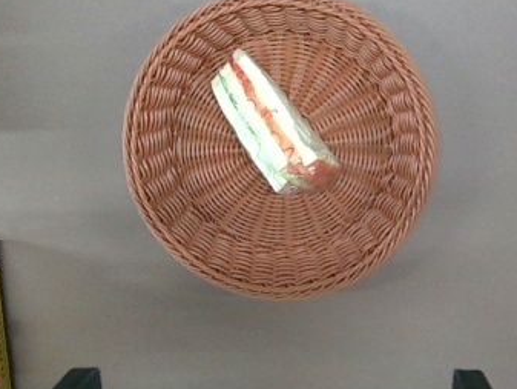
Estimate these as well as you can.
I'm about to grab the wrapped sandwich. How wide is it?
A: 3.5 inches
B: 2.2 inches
B
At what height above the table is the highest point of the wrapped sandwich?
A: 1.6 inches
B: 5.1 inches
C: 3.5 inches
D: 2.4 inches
B
